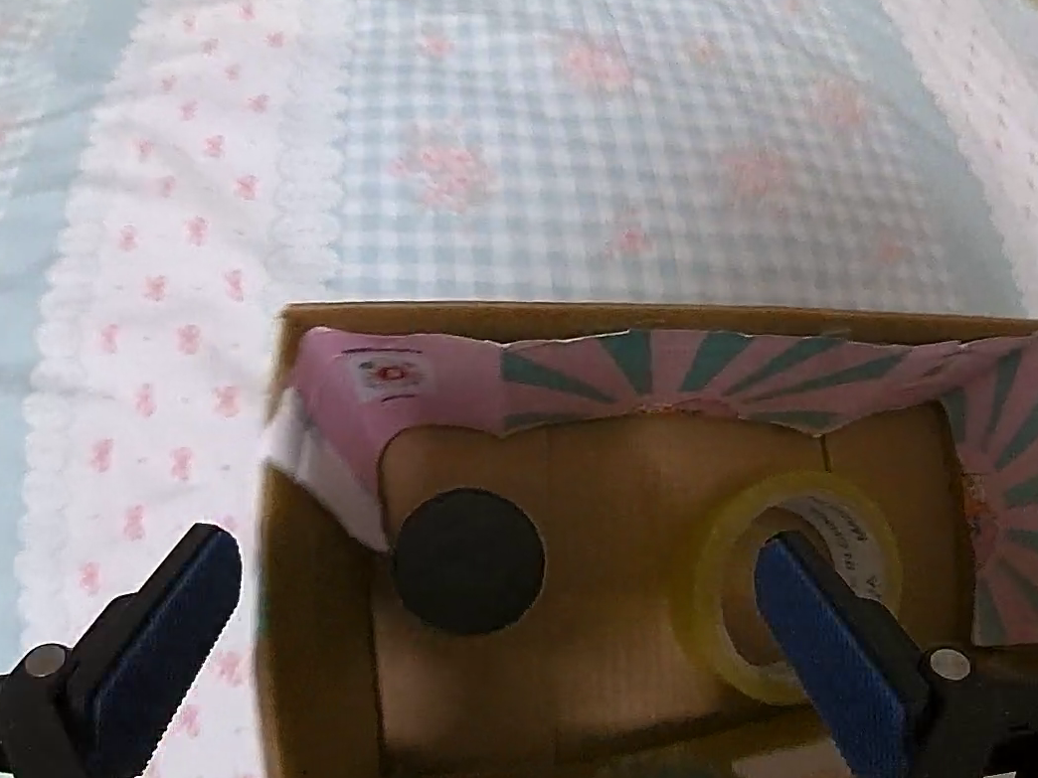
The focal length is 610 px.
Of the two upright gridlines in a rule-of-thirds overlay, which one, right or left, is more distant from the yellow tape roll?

left

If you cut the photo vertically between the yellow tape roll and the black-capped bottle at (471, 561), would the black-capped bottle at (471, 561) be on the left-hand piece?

yes

